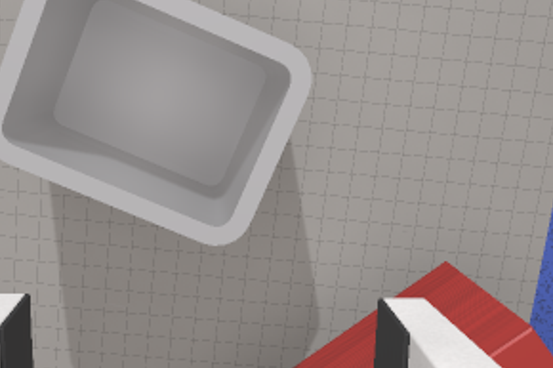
The bin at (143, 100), left of the hand or right of it?
left

If you want to line up with the surface at (60, 292), is it a left or a right move?
left

Depth reading at the bin? Give it in m. Just the number.
0.284

tell me up or down in the wrist image to point at the bin
up

